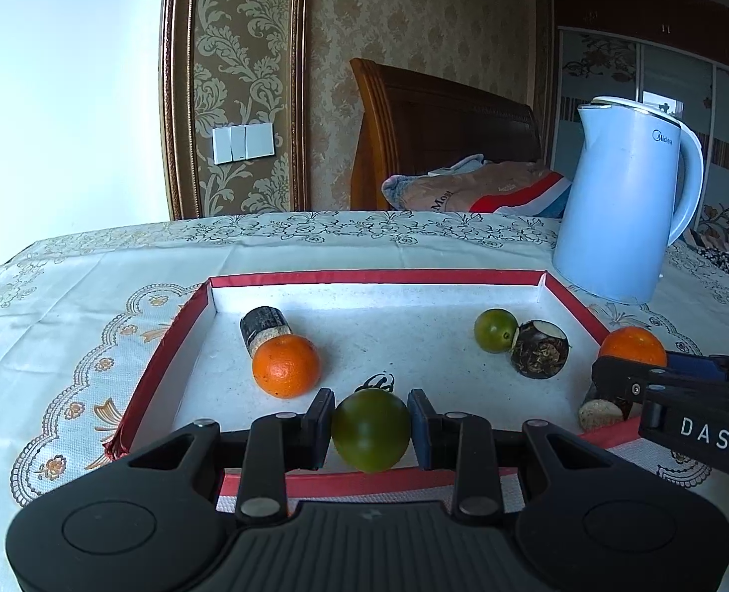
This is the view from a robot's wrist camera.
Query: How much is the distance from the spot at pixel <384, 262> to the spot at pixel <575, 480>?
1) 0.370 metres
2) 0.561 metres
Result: 1) 0.370 metres
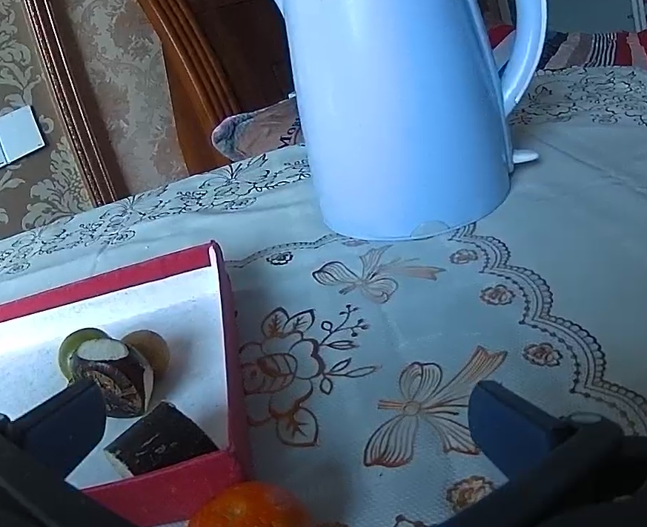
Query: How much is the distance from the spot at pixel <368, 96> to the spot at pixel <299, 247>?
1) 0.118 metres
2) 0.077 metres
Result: 1) 0.118 metres
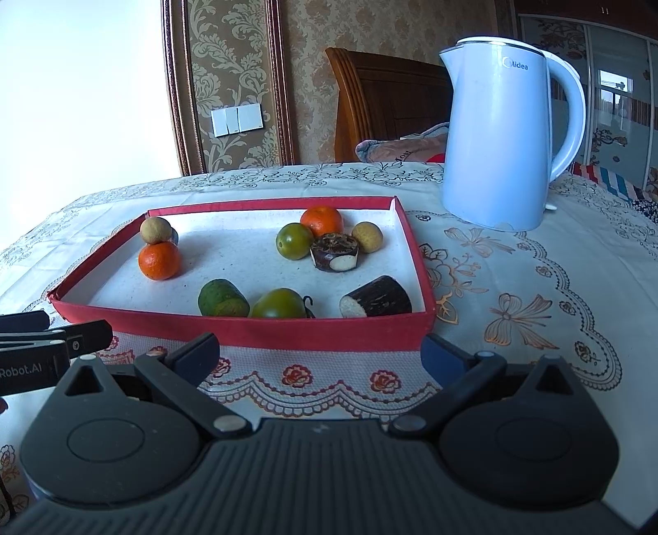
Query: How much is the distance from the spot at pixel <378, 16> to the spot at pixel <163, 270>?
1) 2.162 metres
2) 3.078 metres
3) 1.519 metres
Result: 3) 1.519 metres
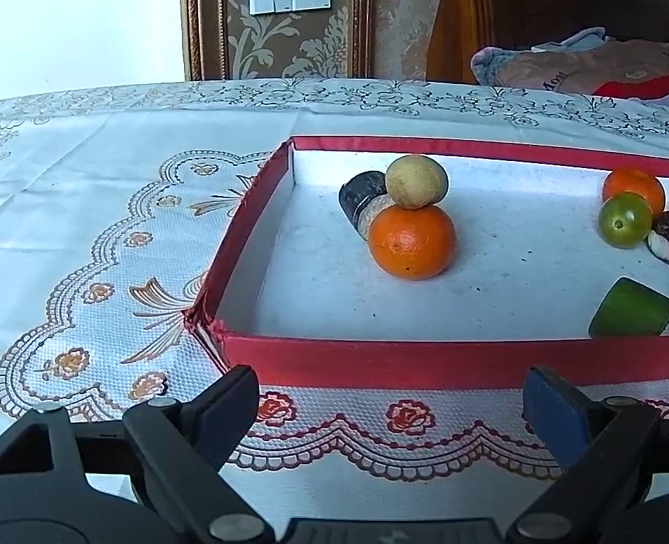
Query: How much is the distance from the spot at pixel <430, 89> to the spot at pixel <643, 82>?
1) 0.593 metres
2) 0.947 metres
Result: 2) 0.947 metres
